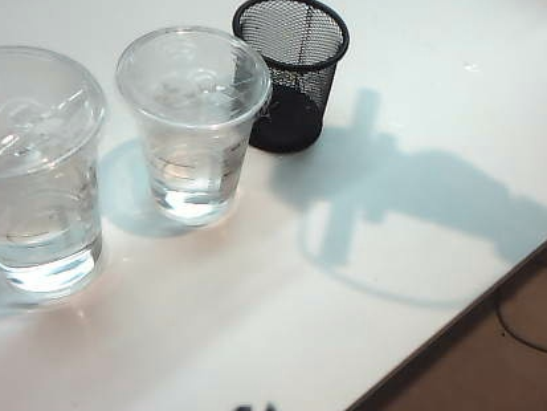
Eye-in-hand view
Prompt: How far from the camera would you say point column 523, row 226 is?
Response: about 498 millimeters

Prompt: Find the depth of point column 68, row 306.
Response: about 413 millimeters

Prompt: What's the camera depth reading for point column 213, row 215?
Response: about 457 millimeters

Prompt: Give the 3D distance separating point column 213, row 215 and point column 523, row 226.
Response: about 260 millimeters

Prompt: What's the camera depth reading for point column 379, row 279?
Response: about 452 millimeters

